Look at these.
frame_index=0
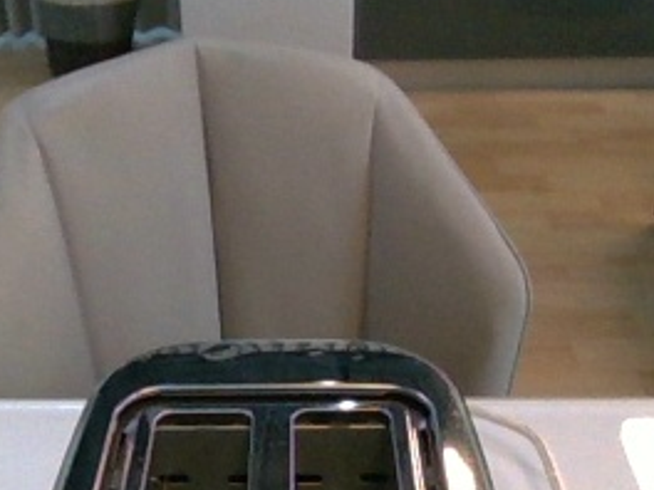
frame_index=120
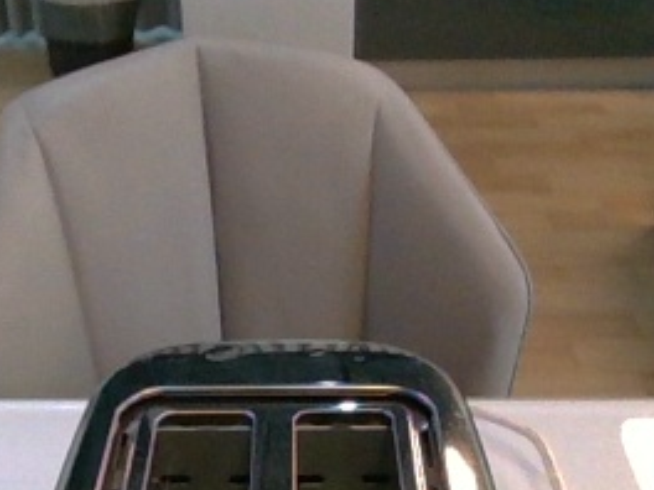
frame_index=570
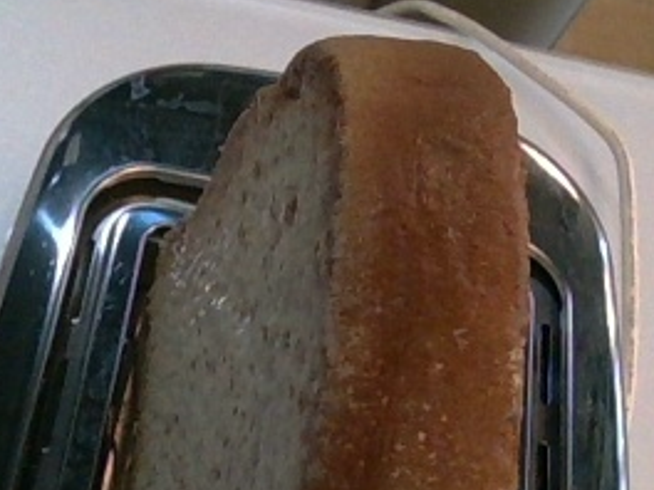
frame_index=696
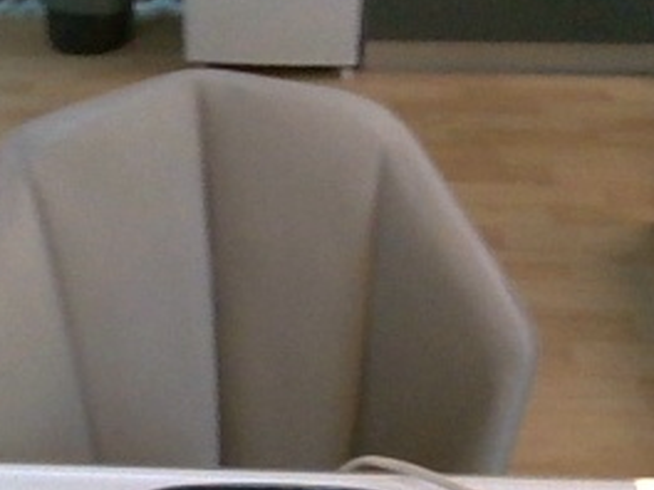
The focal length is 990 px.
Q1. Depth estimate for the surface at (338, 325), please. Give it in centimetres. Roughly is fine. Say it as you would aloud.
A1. eighty-eight centimetres

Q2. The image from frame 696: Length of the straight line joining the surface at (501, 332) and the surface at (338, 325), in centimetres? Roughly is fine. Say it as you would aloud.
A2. fourteen centimetres

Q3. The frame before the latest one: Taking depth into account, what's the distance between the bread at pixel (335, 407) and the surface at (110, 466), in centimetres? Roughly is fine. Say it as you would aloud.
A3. fourteen centimetres

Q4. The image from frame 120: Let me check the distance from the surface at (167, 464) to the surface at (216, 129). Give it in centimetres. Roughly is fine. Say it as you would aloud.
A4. fifty-four centimetres

